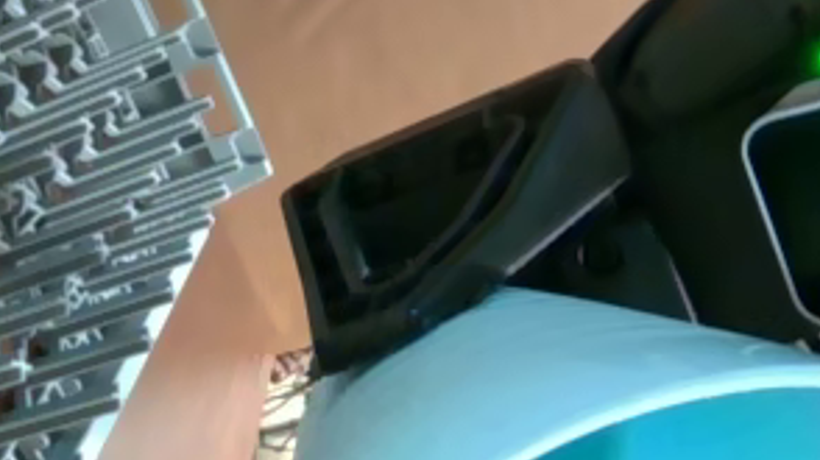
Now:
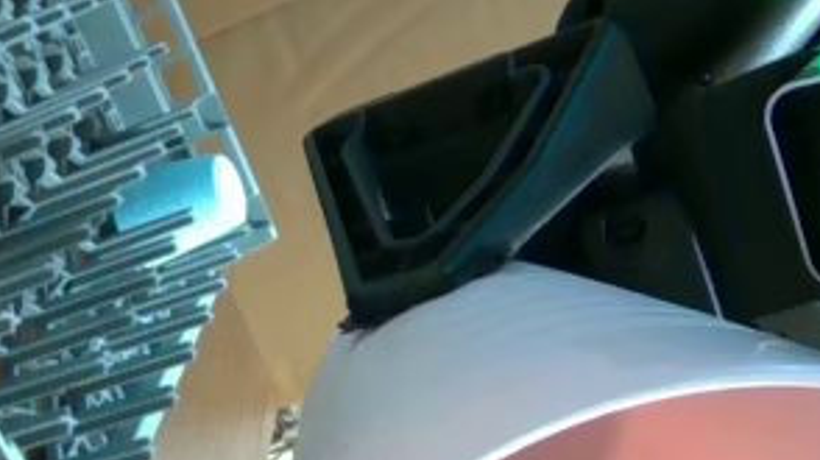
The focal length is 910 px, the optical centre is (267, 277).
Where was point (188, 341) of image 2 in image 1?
[175, 280]
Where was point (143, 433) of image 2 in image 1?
[122, 378]
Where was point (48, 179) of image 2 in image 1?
[20, 107]
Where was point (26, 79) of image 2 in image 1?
out of view
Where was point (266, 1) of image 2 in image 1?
out of view
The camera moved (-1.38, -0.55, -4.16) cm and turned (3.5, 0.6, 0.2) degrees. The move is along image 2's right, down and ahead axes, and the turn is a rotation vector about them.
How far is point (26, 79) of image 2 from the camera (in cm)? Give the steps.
Same point in image 1: out of view, so can't triangulate
Estimated depth ≈ 63.6 cm
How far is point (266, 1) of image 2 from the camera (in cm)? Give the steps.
Same point in image 1: out of view, so can't triangulate
Estimated depth ≈ 83.2 cm
